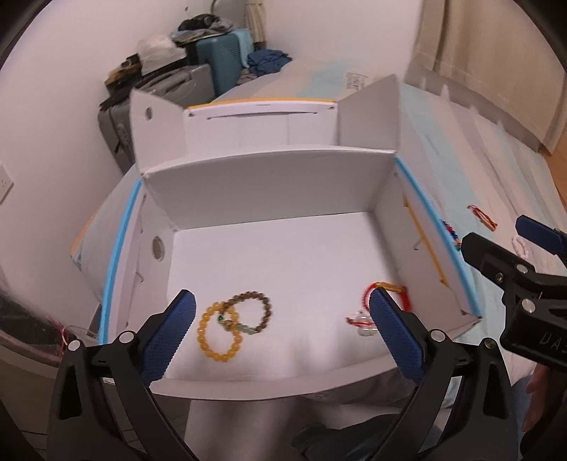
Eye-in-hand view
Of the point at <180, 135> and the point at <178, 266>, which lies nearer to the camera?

the point at <178, 266>

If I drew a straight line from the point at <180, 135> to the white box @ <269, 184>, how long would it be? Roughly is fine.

26 cm

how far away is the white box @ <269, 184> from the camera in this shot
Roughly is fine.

28 cm

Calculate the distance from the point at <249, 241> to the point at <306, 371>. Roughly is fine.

19 cm

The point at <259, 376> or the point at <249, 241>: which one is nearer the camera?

the point at <259, 376>

